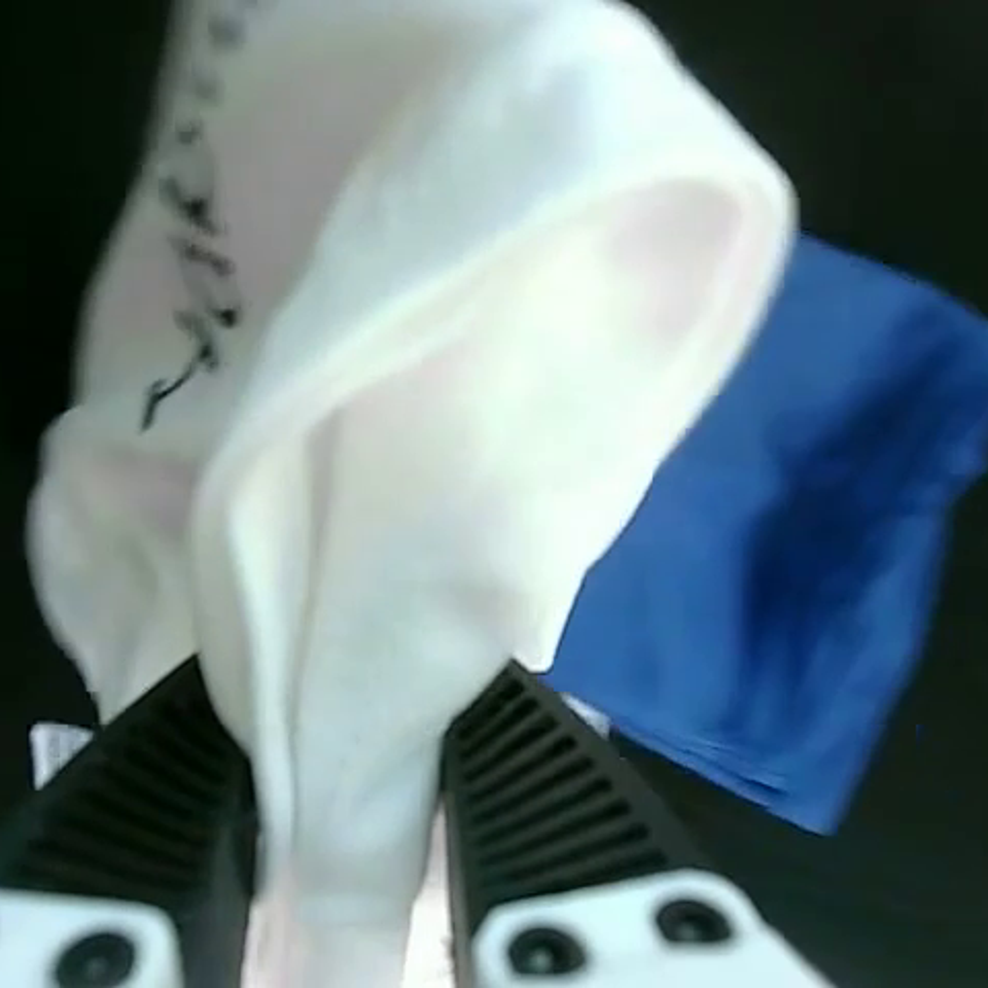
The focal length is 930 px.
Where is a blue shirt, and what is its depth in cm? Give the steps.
Pixel: (801, 597)
Edge pixels: (682, 764), (913, 279)
Span in pixels = √((913 - 682)² + (764 - 279)²) = 537 px
Physical span ≈ 16.4 cm
Depth = focal length × physical span / span in pixels = 930 × 16.4 / 537 = 28.4 cm
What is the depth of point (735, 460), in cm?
27.7
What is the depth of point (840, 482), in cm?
28.2
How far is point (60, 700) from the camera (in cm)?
25.4
